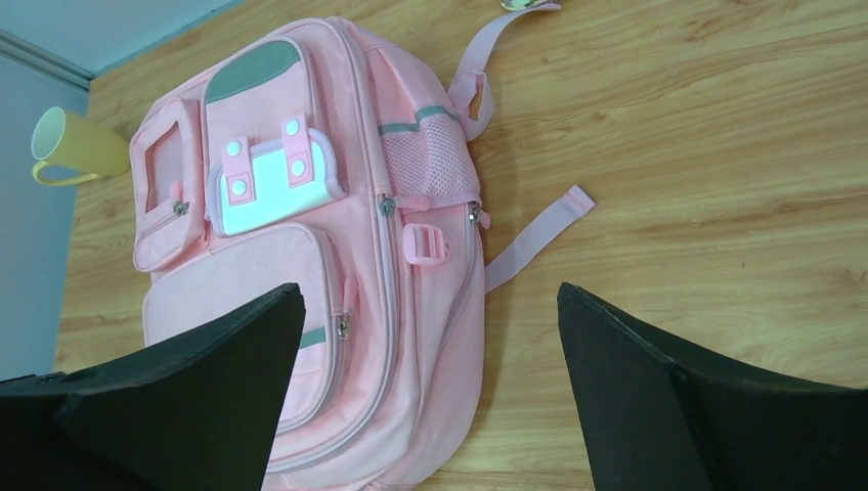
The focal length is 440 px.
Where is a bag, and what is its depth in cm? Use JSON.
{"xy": [305, 179], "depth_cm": 33.5}
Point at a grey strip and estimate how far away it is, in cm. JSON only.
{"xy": [435, 109], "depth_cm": 37.6}
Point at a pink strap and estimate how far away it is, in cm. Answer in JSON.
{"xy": [573, 205], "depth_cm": 38.9}
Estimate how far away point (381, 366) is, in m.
0.308
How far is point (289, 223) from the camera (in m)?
0.328
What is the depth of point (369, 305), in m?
0.313
